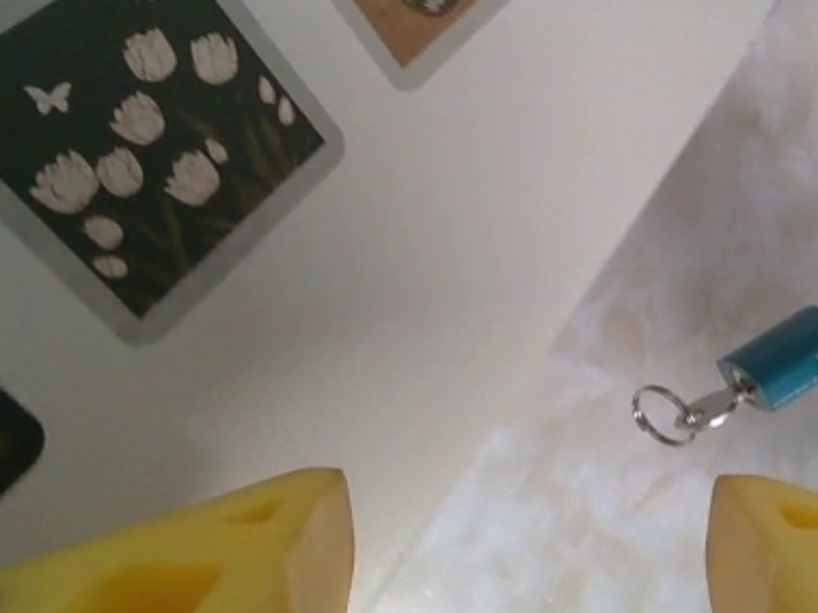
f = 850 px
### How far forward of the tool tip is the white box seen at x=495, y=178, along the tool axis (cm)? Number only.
5.5

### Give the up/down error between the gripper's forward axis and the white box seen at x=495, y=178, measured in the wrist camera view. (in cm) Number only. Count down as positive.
-1.6

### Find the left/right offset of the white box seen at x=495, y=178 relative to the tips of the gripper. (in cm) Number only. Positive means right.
-0.6

